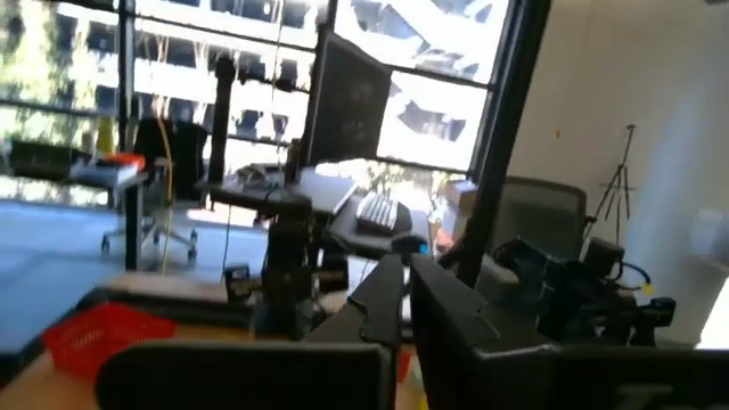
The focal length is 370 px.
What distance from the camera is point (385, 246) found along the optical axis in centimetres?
118.3

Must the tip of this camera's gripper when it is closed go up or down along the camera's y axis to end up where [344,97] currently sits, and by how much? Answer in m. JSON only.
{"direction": "up", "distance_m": 0.365}

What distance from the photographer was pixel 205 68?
318.0 centimetres

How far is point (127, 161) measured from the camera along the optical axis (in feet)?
6.650

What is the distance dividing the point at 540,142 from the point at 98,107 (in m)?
3.771

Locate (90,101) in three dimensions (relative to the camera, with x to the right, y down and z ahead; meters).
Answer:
(-2.346, -0.902, 3.078)

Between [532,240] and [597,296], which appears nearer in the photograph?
[597,296]

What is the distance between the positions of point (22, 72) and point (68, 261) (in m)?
1.669

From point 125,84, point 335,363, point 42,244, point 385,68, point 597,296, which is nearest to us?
point 335,363

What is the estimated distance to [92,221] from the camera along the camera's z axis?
3.302m

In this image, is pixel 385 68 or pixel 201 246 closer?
pixel 385 68

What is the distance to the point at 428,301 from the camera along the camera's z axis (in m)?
0.077

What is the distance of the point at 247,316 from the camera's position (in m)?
0.770

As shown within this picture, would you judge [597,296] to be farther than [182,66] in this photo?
No

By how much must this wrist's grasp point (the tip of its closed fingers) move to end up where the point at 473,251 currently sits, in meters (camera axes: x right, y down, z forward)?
(0.205, 0.068, 0.644)

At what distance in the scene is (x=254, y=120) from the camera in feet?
10.625

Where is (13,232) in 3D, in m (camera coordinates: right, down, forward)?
(-2.774, 0.190, 2.848)

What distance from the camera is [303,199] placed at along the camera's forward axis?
66.5 cm

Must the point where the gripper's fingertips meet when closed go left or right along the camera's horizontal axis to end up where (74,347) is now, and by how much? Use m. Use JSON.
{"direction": "left", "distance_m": 0.455}

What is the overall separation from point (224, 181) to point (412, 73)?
8.770ft

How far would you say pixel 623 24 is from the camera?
2.931 metres

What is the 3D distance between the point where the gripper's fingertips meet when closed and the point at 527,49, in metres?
0.677

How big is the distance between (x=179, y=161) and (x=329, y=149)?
2.051m

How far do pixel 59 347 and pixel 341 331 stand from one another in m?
0.700

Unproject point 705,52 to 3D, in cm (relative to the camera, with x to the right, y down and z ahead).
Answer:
(280.7, -129.4, 303.4)

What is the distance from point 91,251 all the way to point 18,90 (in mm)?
1506

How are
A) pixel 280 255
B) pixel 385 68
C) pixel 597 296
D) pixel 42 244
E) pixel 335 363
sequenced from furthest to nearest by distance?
pixel 42 244
pixel 385 68
pixel 597 296
pixel 280 255
pixel 335 363
